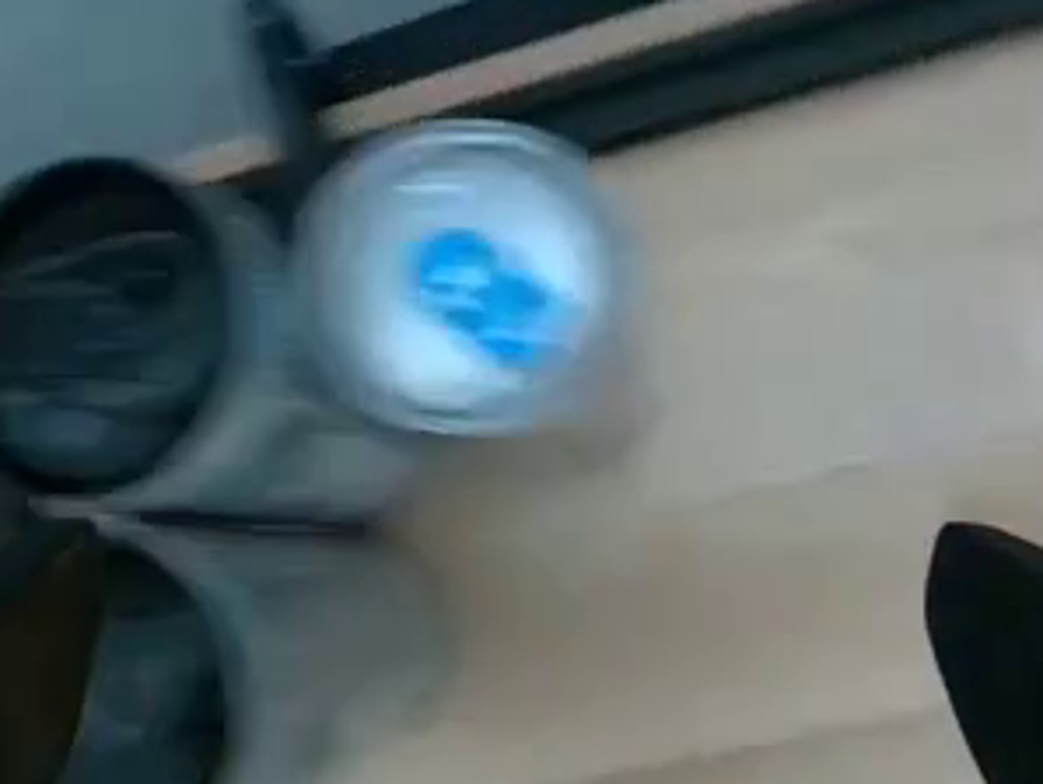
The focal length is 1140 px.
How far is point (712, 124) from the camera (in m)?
0.31
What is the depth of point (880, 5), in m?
0.28
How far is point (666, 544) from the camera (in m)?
0.29
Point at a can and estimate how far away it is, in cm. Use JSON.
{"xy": [134, 397], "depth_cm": 17.6}
